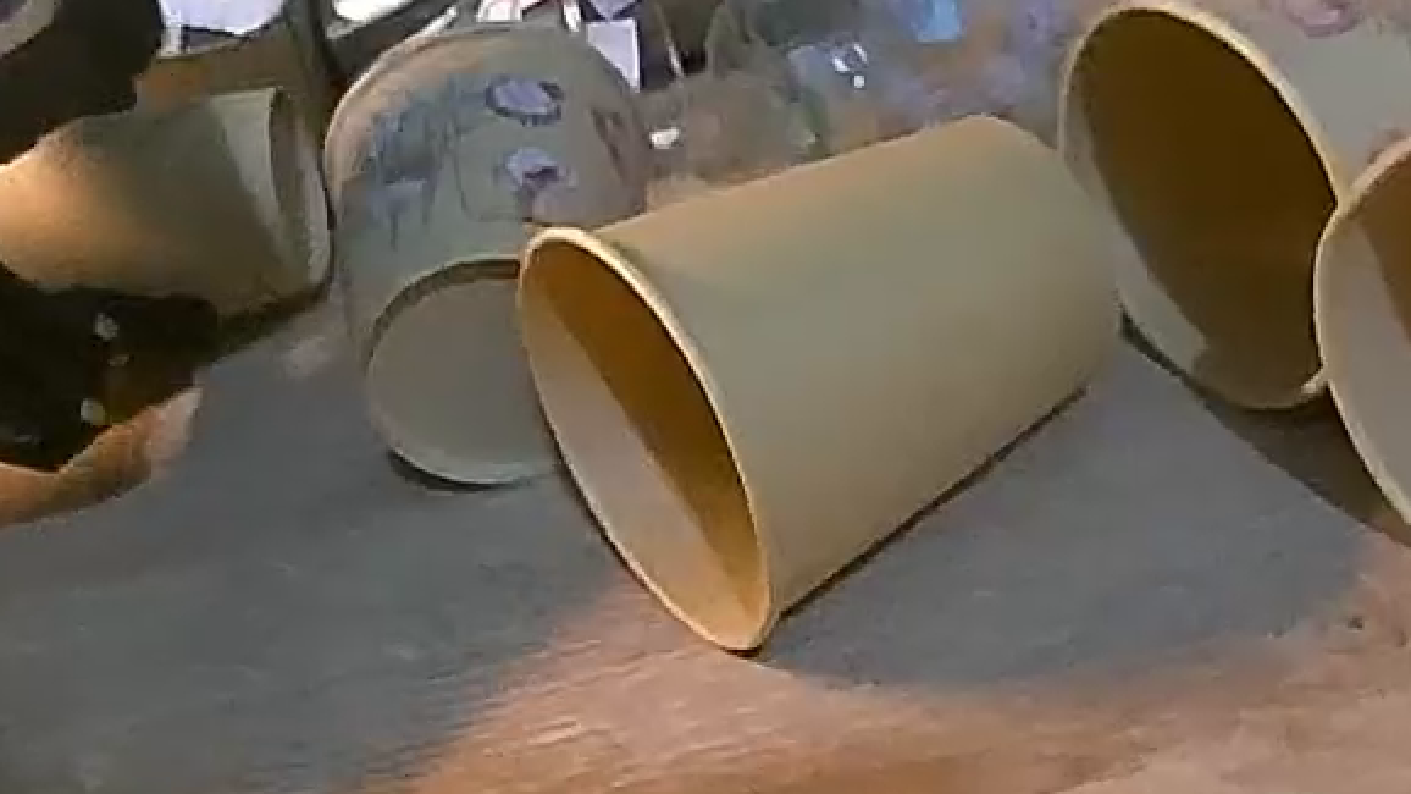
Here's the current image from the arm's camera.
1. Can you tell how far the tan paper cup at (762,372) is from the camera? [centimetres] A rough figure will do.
Roughly 21 cm from the viewpoint.
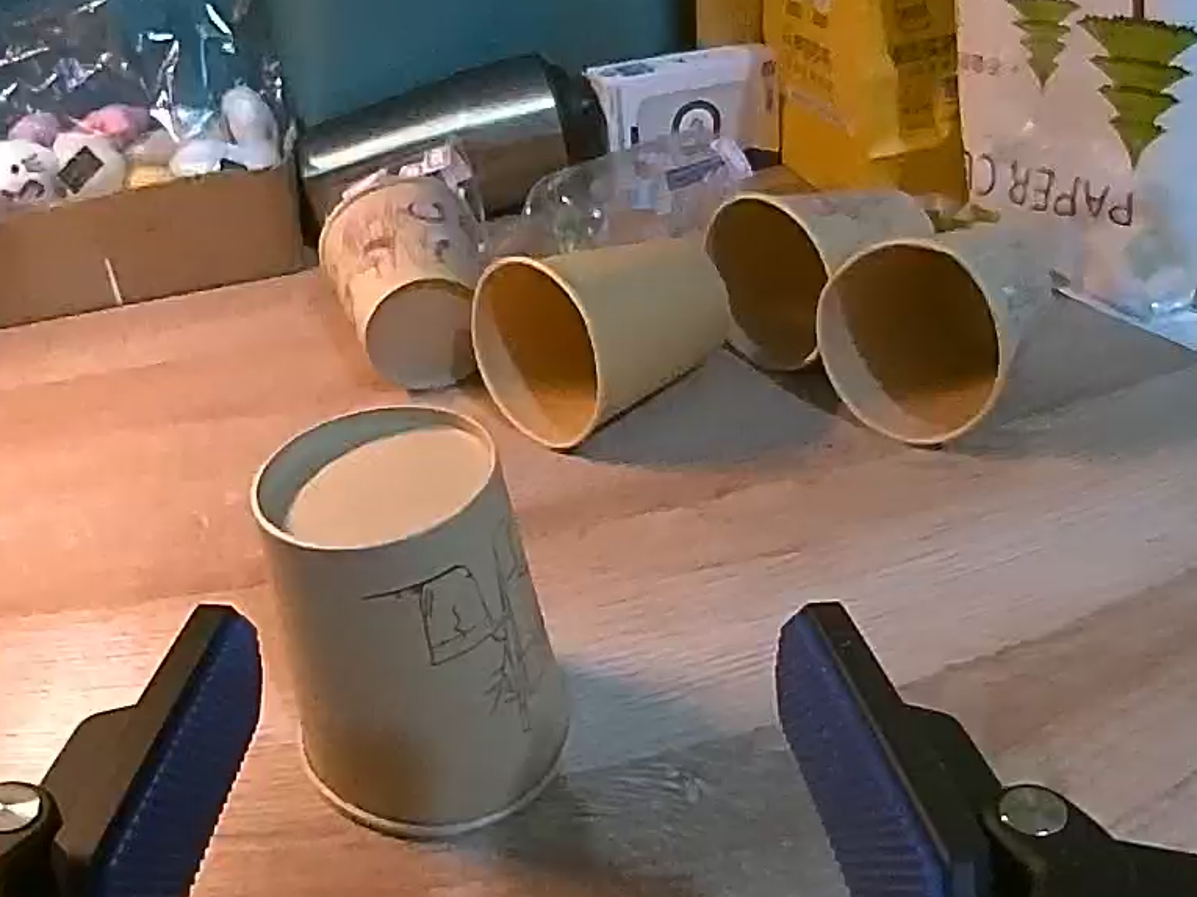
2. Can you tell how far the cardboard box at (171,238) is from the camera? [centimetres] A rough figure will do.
Roughly 52 cm from the viewpoint.
